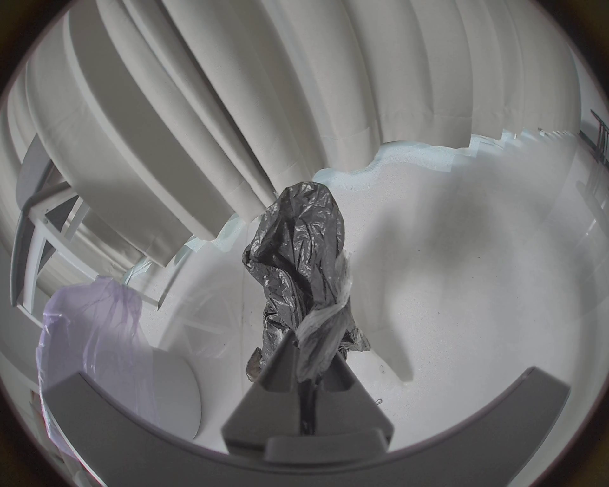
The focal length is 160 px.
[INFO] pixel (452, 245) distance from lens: 19.4cm
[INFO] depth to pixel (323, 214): 6.9cm
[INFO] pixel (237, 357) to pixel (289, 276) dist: 23.1cm
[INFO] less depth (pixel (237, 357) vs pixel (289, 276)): pixel (289, 276)
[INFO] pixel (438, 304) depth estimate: 16.2cm
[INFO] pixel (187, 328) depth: 27.4cm
